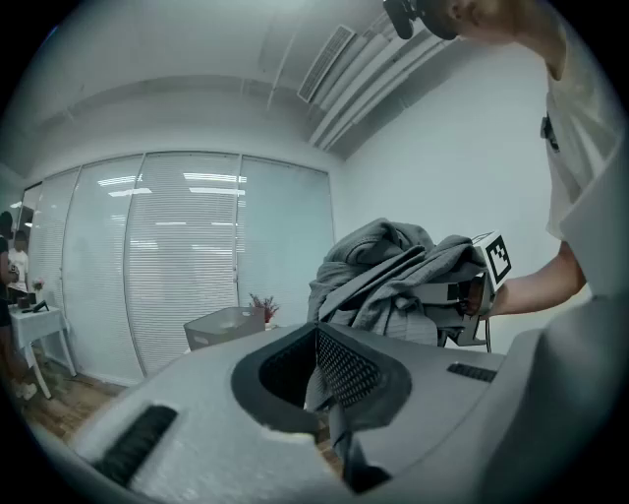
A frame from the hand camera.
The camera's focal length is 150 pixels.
What's the distance to point column 360, row 124 from the camera position?
[A] 9.4 feet
[B] 5.2 feet
[C] 16.9 feet
B
I'm checking: point column 308, row 260 further than 12 feet from the camera?
[A] Yes
[B] No
B
For this image, determine the depth of point column 292, row 162.
[A] 2.7 feet
[B] 18.8 feet
[C] 9.8 feet
[D] 5.1 feet
D
Point column 224, row 176 is how far from point column 308, row 260?
[A] 4.0 feet
[B] 2.1 feet
A
